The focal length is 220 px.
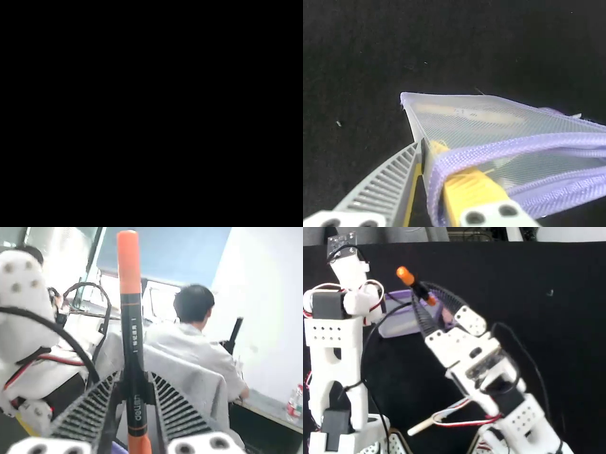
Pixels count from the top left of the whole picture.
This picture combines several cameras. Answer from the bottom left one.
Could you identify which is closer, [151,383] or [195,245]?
[151,383]

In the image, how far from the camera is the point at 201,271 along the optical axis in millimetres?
2024

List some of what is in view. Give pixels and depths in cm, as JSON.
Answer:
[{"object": "orange cap", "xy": [129, 264], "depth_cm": 11.7}]

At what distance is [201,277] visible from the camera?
2017 mm

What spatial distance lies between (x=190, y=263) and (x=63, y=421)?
217.7cm

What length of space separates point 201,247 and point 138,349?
2152 millimetres

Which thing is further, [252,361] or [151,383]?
[252,361]

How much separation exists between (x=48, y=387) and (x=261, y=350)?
1.793 meters

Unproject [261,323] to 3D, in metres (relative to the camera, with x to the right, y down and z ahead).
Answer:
(0.851, -0.132, 1.728)

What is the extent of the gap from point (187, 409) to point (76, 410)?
4.7 centimetres

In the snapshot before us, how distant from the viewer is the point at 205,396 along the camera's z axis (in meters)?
0.577

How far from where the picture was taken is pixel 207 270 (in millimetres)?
1995

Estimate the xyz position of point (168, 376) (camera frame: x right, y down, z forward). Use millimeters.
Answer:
(46, 98, 608)

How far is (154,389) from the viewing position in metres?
0.112

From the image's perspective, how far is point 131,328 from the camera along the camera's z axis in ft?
0.404

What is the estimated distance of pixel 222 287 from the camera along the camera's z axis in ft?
6.300

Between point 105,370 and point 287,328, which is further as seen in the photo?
point 287,328

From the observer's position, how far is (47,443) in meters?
0.073
